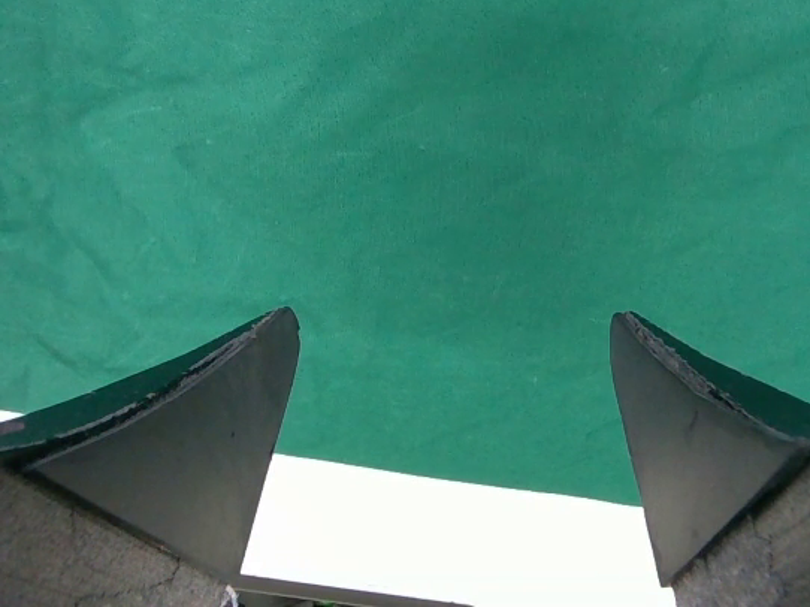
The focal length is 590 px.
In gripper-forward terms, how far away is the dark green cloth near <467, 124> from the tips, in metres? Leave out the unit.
0.122
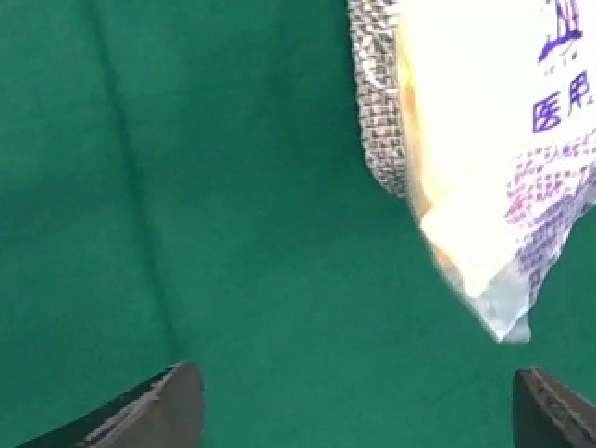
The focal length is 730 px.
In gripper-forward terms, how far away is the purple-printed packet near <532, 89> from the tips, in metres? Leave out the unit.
0.044
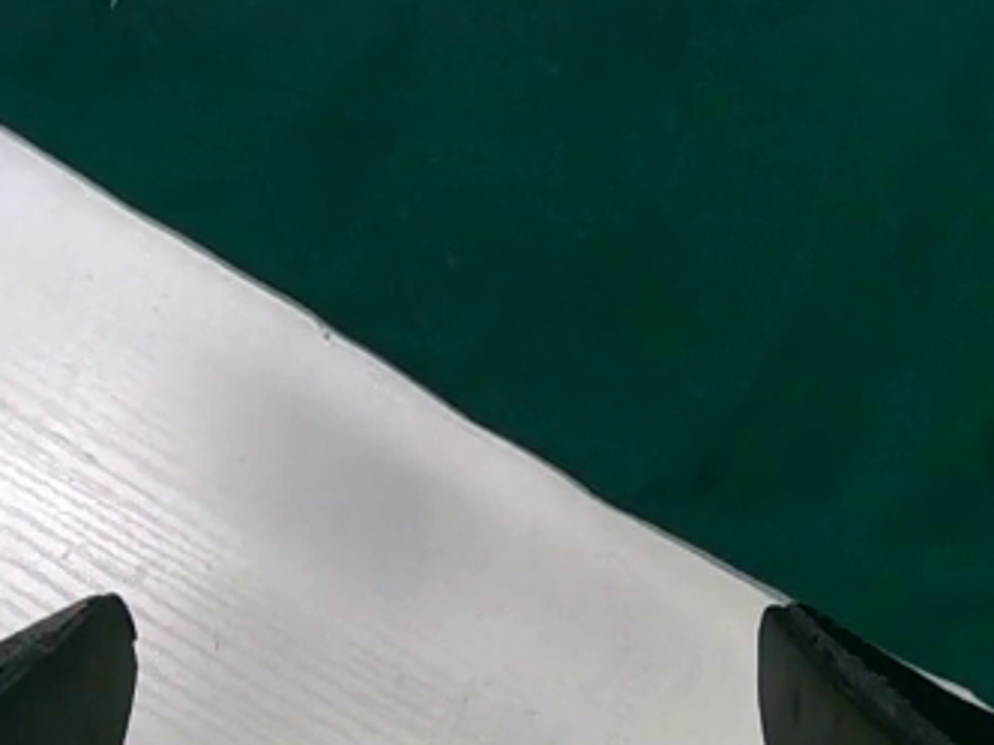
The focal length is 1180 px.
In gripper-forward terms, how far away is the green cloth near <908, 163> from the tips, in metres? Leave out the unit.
0.153
